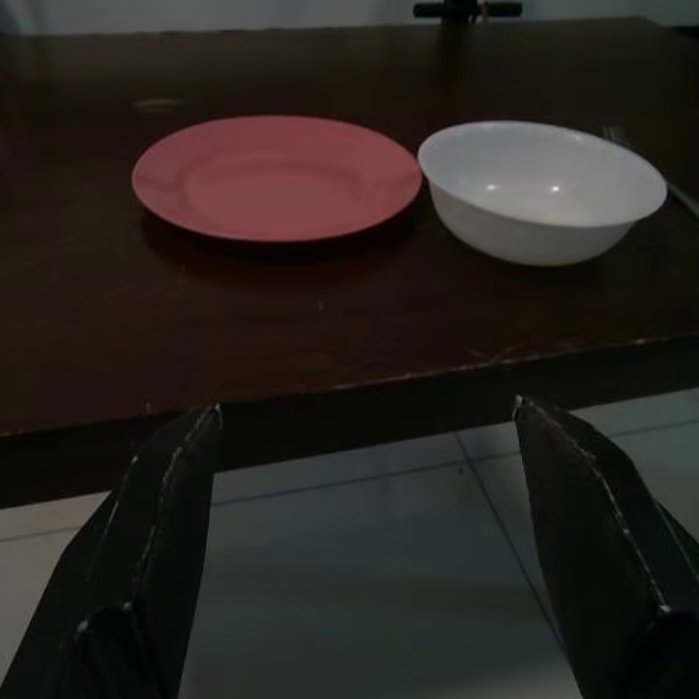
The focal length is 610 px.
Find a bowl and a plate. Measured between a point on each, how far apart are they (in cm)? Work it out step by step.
Bowl: pixel (530, 193), depth: about 41.1 cm
Plate: pixel (247, 179), depth: about 43.1 cm
Difference across the image: about 19.5 cm
Depth difference = 43.1 - 41.1 = 2.0 cm
Total distance = sqrt(difference across the image^2 + depth difference^2) = sqrt(19.5^2 + 2.0^2) = 19.6 cm
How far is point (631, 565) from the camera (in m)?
0.071
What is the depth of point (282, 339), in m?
0.297
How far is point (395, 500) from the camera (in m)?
1.037
